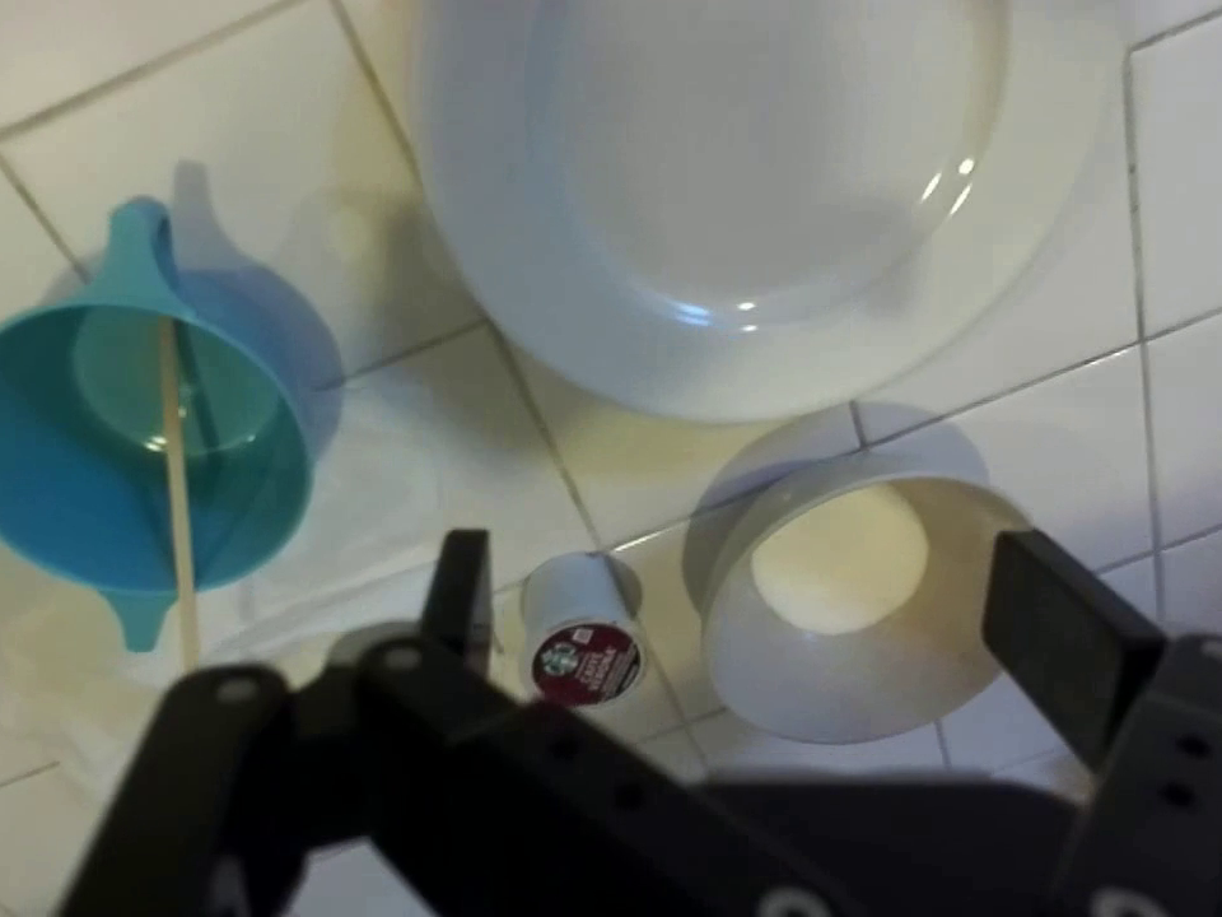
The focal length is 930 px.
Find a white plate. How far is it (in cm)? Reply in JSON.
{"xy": [749, 182], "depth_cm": 29.9}
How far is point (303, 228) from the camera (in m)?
0.297
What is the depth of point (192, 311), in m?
0.243
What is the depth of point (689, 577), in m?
0.388
